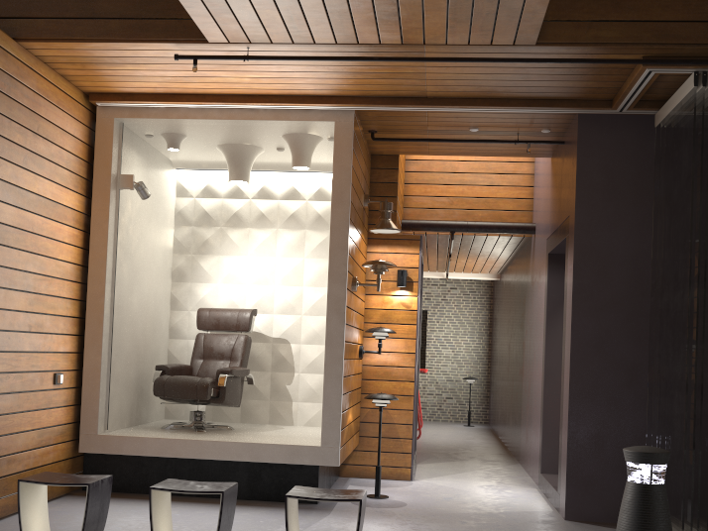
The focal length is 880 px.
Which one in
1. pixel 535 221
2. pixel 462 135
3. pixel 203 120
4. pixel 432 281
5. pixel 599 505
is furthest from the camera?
pixel 432 281

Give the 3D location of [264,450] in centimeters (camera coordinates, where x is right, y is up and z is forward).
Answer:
(-67, -139, 652)

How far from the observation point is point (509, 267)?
41.2 feet

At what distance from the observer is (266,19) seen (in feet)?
16.9

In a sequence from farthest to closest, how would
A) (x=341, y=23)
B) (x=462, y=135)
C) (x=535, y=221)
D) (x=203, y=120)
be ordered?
(x=535, y=221)
(x=462, y=135)
(x=203, y=120)
(x=341, y=23)

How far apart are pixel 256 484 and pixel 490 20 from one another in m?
3.81

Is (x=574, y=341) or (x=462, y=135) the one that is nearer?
(x=574, y=341)

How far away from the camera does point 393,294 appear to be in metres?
8.28

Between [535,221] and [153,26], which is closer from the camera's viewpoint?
[153,26]

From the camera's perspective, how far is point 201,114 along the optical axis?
6.83 m

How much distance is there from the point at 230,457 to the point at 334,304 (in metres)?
1.39

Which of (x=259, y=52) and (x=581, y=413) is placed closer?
(x=259, y=52)

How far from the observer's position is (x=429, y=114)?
6962 millimetres

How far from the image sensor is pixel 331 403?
6.51 meters

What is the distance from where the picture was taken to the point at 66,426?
21.4ft

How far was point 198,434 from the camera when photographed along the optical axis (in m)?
6.99

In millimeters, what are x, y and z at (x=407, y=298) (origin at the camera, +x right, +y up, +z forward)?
(500, -315, 8268)

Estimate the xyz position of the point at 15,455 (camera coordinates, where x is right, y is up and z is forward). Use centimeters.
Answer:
(-223, -125, 571)

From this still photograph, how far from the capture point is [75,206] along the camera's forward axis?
6.63 metres

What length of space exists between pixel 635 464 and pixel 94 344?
4.03 meters

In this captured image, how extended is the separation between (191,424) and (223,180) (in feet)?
7.95

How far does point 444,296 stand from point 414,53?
1068 cm

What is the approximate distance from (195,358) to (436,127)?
9.65 feet
